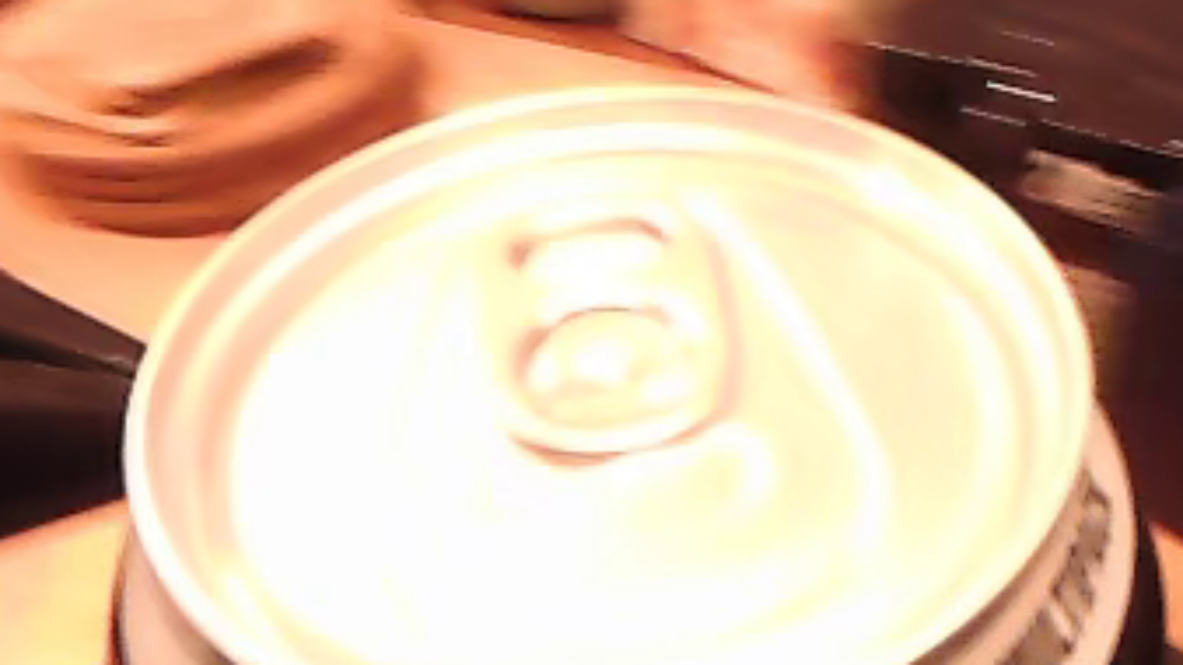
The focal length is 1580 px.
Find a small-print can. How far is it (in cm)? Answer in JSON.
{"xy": [642, 631], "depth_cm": 7.3}
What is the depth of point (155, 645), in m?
0.084
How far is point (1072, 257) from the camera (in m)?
0.443
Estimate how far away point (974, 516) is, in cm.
7.7
